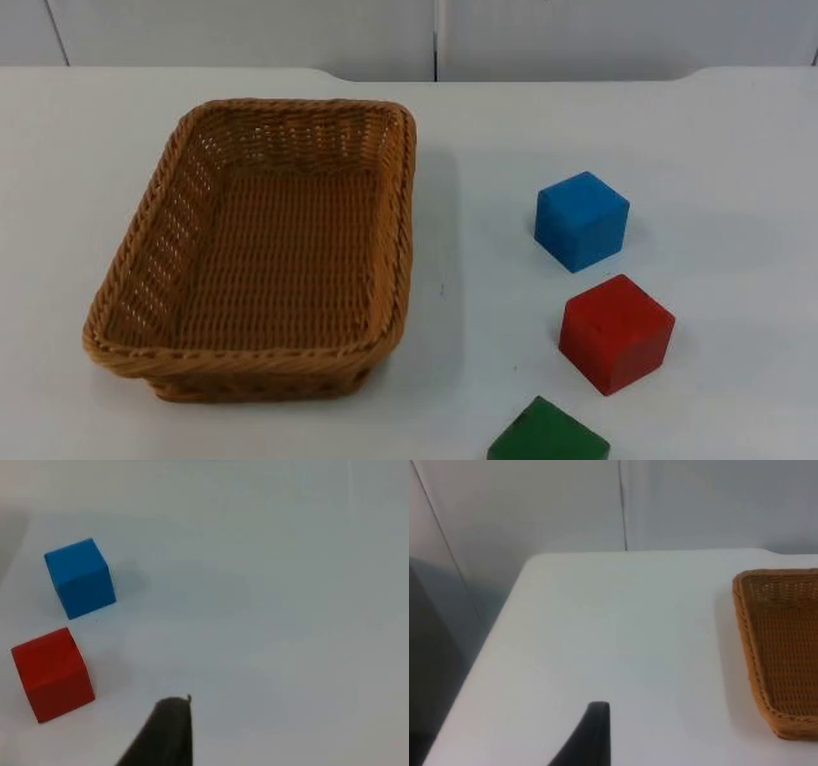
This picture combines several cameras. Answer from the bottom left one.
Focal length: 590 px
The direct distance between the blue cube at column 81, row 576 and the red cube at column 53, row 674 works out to 0.112 m.
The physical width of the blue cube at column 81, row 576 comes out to 0.051 m.
